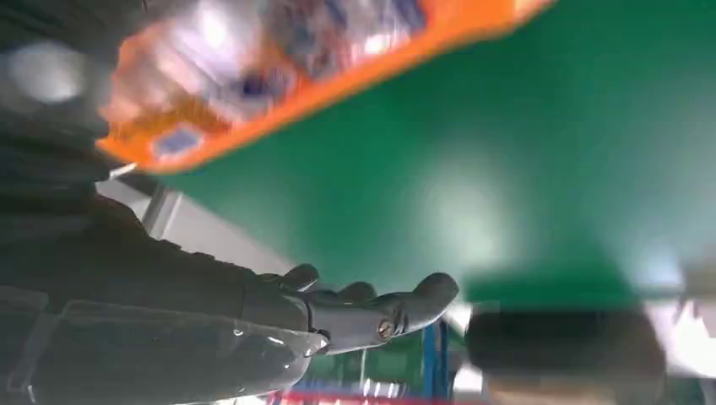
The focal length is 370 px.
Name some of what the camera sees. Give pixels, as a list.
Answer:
- blurred orange bottle (288, 76)

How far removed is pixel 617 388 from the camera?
52.4 centimetres

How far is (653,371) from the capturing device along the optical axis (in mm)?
517

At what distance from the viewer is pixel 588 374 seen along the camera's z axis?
53.3 cm
